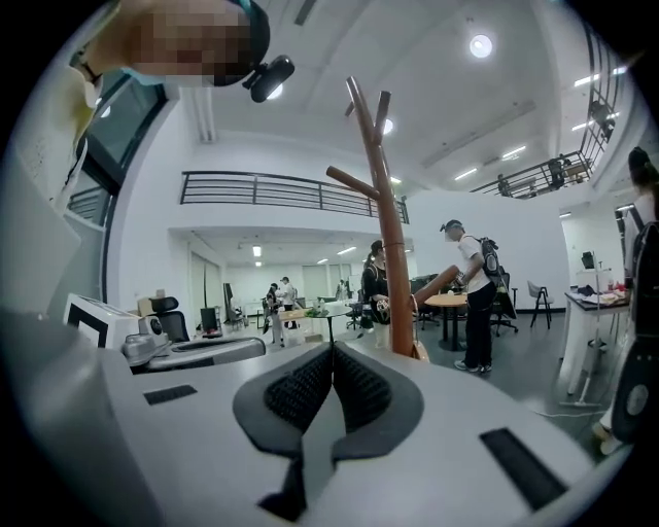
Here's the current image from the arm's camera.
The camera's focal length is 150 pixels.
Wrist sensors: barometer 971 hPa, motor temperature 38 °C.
What is the depth value of the spot at [297, 129]?

3.35 m.

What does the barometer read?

971 hPa

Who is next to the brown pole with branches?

A person in dark clothes with long hair is standing next to the brown pole, just behind it.

Is the round table seen at [453, 302] less than 3 m from the camera?

Yes.

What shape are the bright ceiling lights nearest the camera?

The nearest bright ceiling lights are round.

How far into the scene is the spot at [380, 203], counting from the camera?

0.24 m.

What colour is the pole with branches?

The pole with branches is brown.

